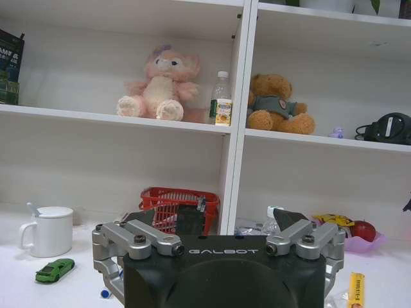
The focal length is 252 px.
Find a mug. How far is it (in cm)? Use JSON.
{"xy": [49, 231], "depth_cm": 55.5}
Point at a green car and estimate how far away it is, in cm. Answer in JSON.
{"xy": [54, 269], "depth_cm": 47.9}
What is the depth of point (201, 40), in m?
0.903
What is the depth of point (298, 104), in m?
0.834
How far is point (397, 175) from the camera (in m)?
0.938
